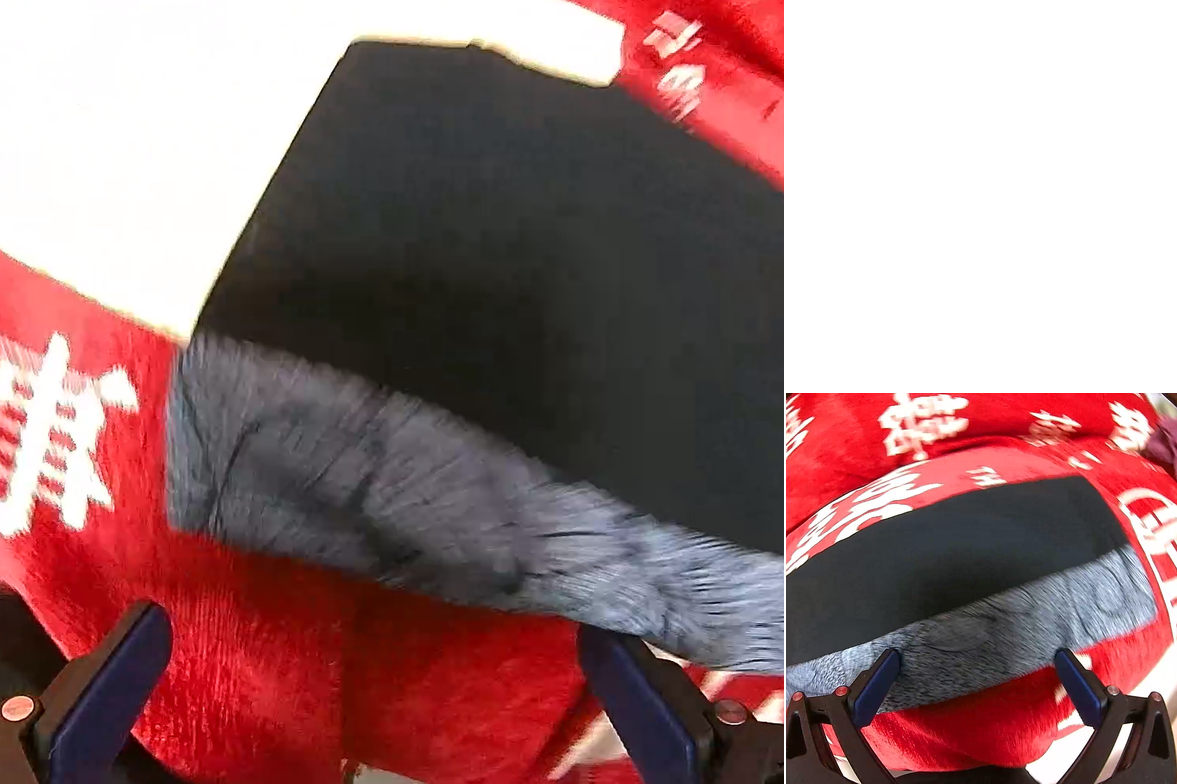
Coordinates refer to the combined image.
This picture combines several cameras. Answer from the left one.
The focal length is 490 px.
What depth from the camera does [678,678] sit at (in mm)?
69

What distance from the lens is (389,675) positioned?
0.10m

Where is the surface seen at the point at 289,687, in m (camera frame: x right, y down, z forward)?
(-0.025, 0.070, 0.099)

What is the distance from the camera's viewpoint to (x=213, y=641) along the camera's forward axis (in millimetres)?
100

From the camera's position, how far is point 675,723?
58 millimetres

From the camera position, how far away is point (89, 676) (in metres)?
0.07

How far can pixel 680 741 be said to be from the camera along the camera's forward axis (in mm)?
54

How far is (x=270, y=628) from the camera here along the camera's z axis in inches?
3.97

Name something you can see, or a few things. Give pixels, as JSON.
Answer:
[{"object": "folded pants", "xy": [565, 306]}, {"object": "grey fleecy band", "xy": [447, 511]}]

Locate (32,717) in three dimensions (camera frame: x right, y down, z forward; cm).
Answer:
(-6.2, 5.3, 5.1)

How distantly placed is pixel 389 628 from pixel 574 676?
0.159 feet

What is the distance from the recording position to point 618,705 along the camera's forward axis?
0.08 m
